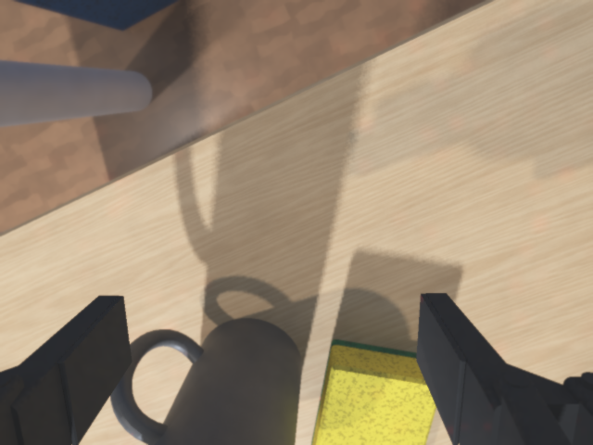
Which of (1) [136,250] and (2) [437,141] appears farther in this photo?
(1) [136,250]

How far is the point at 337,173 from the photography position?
26.0 cm

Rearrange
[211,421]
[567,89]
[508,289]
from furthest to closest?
[508,289] → [567,89] → [211,421]

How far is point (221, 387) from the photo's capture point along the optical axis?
0.732 ft

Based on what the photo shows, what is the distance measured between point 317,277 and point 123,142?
95.5 cm

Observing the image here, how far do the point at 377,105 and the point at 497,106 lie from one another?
2.51 inches

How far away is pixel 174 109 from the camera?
106.8cm

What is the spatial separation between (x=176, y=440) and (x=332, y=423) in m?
0.111

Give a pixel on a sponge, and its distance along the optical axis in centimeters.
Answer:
(372,398), 26.5 centimeters

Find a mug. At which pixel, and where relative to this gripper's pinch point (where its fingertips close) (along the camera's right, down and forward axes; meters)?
(221, 387), offset (-0.029, 0.049, 0.084)

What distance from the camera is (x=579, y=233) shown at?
26.0 centimetres

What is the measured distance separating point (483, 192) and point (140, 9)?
3.014 ft

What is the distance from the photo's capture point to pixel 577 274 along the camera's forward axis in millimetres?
267

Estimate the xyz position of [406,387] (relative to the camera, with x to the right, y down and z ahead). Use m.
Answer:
(0.063, 0.096, 0.261)

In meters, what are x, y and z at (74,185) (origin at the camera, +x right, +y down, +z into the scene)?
(-0.560, -0.092, 1.140)

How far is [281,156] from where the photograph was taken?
0.259m

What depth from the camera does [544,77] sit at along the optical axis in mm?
238

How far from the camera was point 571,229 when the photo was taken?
259 mm
